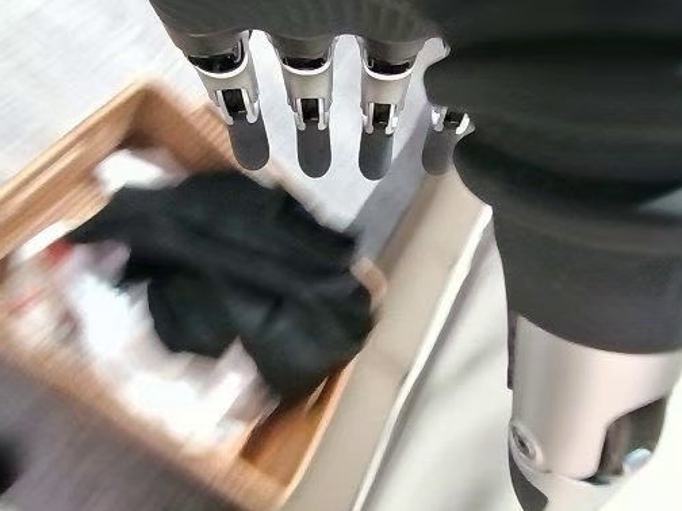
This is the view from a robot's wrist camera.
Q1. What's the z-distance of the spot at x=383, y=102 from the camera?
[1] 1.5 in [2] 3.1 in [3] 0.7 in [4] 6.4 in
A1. [4] 6.4 in

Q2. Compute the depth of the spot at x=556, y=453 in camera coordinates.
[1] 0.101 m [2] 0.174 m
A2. [1] 0.101 m

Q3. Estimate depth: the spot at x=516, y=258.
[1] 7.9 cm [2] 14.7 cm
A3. [1] 7.9 cm

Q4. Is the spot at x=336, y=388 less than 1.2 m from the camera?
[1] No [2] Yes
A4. [2] Yes

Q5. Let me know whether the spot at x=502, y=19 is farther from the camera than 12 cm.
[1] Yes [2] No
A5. [2] No

